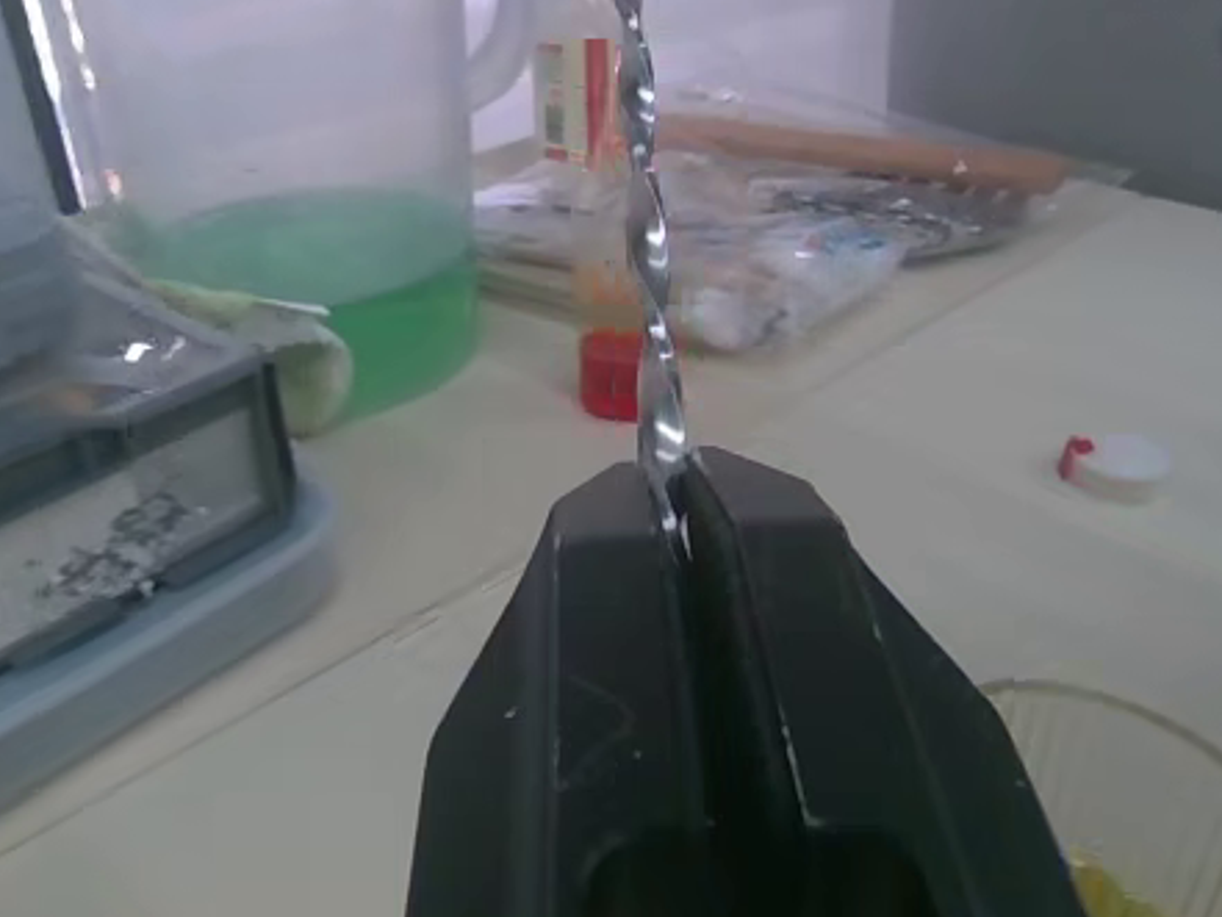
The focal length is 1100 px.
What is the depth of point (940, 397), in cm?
46.2
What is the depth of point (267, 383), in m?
0.33
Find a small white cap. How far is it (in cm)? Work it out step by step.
Pixel: (1120, 469)
Endpoints: (1057, 469), (1170, 469)
Span in pixels = 1170 - 1057 = 113 px
Real span ~ 4.0 cm
Distance from the camera = focal length * real span / span in pixels = 1100 * 4.0 / 113 = 38.9 cm
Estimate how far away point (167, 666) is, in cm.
31.5
